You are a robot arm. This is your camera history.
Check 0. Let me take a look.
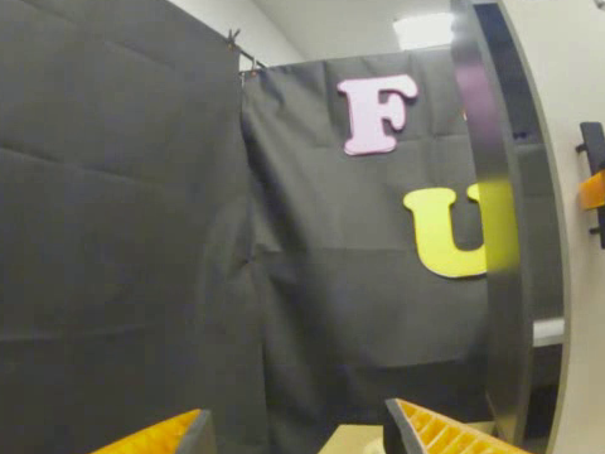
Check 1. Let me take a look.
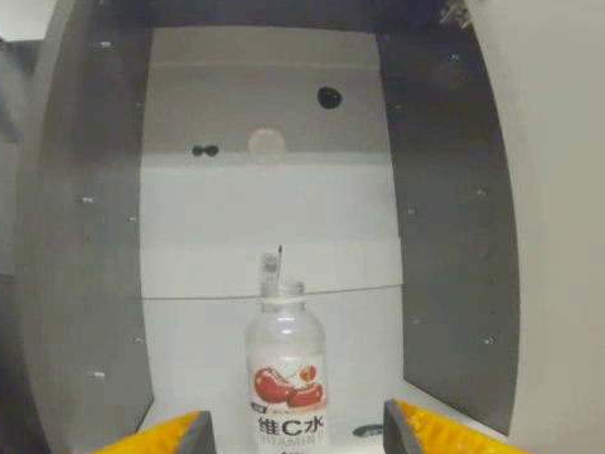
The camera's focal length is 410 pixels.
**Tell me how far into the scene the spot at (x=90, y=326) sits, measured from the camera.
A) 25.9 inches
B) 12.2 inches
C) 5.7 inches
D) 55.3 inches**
B

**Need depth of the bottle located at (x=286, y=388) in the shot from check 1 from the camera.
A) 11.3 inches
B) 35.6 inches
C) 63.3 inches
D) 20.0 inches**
A

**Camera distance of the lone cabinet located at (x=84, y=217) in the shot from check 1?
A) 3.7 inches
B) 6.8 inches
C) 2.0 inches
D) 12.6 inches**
D

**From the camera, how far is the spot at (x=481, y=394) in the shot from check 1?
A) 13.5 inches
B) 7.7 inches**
A

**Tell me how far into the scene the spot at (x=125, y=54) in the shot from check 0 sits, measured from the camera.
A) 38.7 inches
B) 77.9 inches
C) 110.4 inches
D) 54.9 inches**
A

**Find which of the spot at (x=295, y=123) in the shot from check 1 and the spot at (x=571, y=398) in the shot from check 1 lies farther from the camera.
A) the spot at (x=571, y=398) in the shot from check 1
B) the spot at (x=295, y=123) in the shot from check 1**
B

